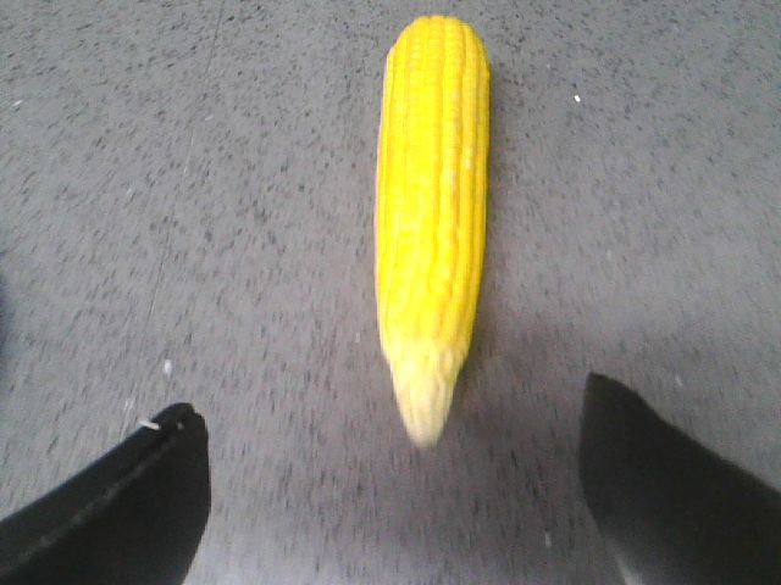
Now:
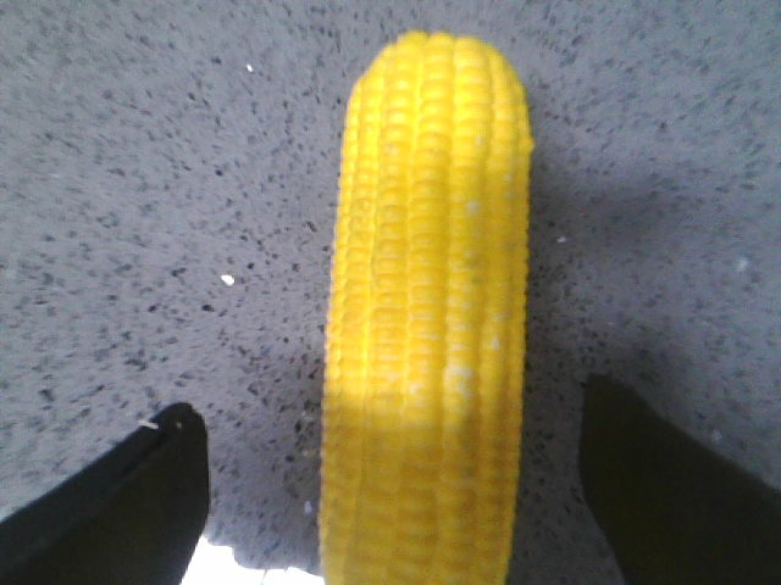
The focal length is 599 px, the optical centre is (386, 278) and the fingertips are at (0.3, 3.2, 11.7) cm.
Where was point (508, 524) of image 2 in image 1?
[477, 259]
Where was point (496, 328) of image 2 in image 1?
[468, 157]
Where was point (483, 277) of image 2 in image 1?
[461, 130]
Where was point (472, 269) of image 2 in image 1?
[455, 125]
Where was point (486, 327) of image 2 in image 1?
[463, 155]
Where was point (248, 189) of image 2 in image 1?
[324, 123]
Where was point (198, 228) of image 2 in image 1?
[295, 145]
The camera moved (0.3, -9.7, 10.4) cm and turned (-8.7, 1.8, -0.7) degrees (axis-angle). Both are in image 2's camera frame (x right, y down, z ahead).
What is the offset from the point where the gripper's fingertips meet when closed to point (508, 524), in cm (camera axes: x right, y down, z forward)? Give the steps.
In image 1: (477, 259)
Lens distortion: small
Corrected for the turn = (477, 259) rotated by (8.7, -1.8, 0.7) degrees = (460, 168)
Shift in y = 168 − 524 = -356 px
Pixels from centre = 168 − 278 = -110 px
Depth = (focal length × move down − pixels from centre × move ahead) / shift = (599 × (-9.7) − (-110) × 10.4) / (-356) = (-5810.3 − (-1144)) / (-356) = -4666.3 / (-356) = 13.1 cm
Right of the camera = (x − centre x) × depth / focal length = (508 − 386) × 13.1 / 599 = 2.7 cm
Down from the camera = (y − centre y) × depth / focal length = (524 − 278) × 13.1 / 599 = 5.4 cm
From the fingertips = (right, down, depth) − fingertips = (2.7, 5.4, 13.1) − (0.3, 3.2, 11.7) = (2.4, 2.2, 1.4) cm
Would closing now pinch that exact spot? no
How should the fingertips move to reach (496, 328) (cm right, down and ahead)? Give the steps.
In image 1: (468, 157)
Lens distortion: small
Corrected for the turn = (468, 157) rotated by (8.7, -1.8, 0.7) degrees = (454, 60)
Shift in y = 60 − 328 = -268 px
Pixels from centre = 60 − 278 = -218 px
Depth = (focal length × move down − pixels from centre × move ahead) / shift = (599 × (-9.7) − (-218) × 10.4) / (-268) = (-5810.3 − (-2267.2)) / (-268) = -3543.1 / (-268) = 13.2 cm
Right of the camera = (x − centre x) × depth / focal length = (496 − 386) × 13.2 / 599 = 2.4 cm
Down from the camera = (y − centre y) × depth / focal length = (328 − 278) × 13.2 / 599 = 1.1 cm
From the fingertips = (right, down, depth) − fingertips = (2.4, 1.1, 13.2) − (0.3, 3.2, 11.7) = (2.1, -2.1, 1.5) cm
Would closing now pinch that exact spot? no
